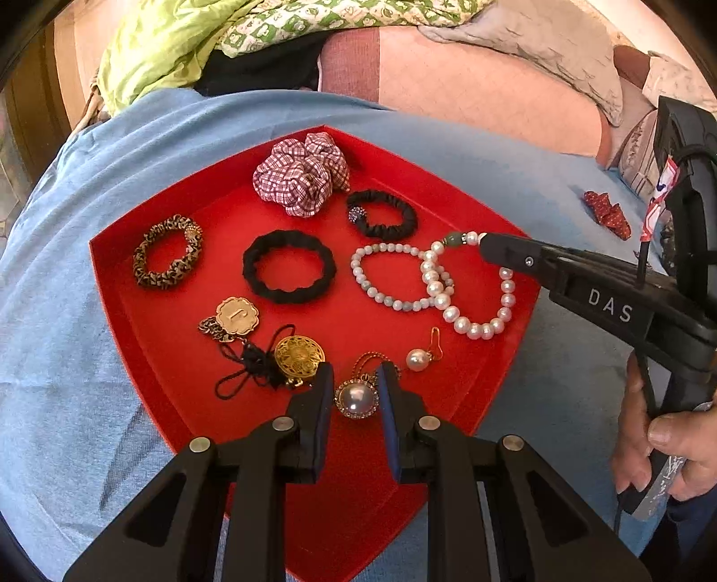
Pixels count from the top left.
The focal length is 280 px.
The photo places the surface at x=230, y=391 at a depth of 12.1 cm.
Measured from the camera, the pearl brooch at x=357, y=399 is 11.4 cm away.
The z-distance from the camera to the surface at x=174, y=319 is 13.6 cm.
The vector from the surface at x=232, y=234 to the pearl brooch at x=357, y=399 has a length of 14.1 cm.
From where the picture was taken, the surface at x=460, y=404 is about 13.1 cm away.
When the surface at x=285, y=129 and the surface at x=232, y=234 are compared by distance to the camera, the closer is the surface at x=232, y=234.
